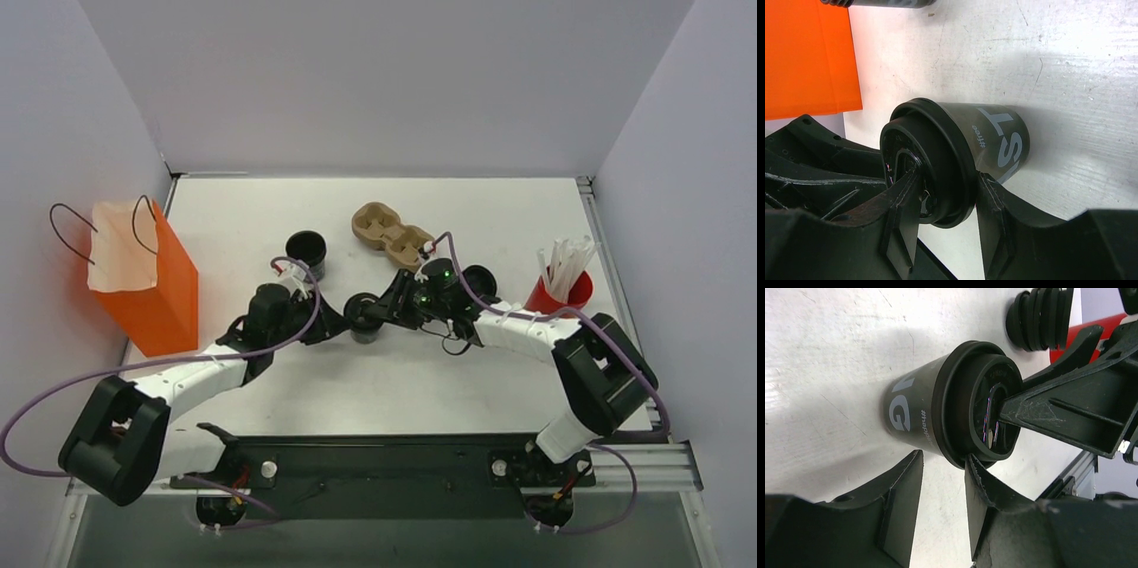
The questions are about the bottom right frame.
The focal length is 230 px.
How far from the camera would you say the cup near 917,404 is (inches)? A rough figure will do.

6 inches

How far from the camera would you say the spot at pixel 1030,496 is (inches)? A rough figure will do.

17 inches

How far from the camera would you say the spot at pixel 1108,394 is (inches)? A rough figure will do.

6 inches

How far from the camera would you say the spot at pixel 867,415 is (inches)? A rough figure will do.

8 inches

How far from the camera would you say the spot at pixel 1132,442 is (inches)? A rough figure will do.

6 inches

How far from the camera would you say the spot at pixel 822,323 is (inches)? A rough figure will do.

7 inches

